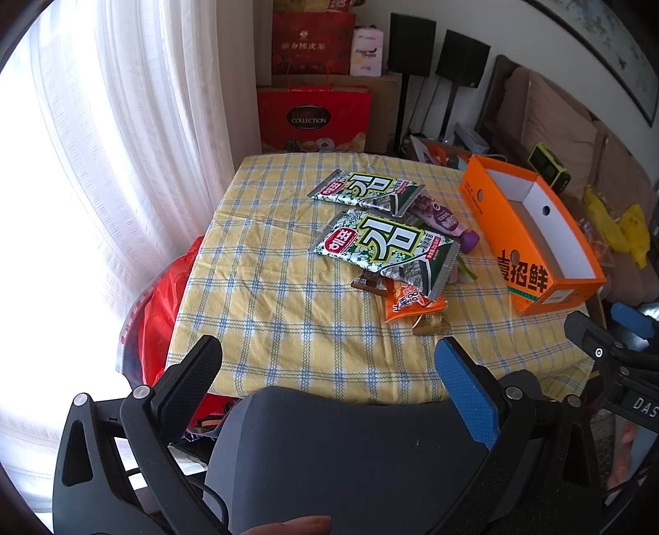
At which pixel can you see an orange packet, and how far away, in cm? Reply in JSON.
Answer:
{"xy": [412, 303], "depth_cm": 23.6}

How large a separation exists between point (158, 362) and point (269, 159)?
394 millimetres

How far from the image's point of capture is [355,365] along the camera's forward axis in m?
0.21

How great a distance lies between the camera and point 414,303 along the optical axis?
235 mm

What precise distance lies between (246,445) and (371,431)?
0.316 feet

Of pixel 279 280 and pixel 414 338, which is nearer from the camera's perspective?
pixel 414 338

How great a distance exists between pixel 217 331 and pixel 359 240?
17.2 cm

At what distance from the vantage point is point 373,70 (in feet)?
1.91

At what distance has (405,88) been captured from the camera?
72.5cm

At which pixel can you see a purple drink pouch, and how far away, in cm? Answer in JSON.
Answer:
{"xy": [443, 218], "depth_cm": 31.0}

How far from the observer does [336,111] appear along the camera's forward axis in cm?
57.7

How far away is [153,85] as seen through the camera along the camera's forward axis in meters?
0.22

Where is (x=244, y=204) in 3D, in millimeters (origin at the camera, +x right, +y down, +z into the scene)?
(-119, -87, 343)

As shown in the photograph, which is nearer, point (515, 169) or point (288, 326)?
point (288, 326)

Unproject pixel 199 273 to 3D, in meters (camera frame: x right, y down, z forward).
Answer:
(-0.149, 0.010, 0.272)

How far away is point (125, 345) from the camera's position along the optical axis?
13.03 inches

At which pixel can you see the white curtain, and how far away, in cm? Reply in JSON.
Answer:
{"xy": [124, 144], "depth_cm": 25.4}

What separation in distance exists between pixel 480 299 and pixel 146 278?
1.859 feet

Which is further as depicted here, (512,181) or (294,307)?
(512,181)

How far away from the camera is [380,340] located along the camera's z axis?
8.98 inches
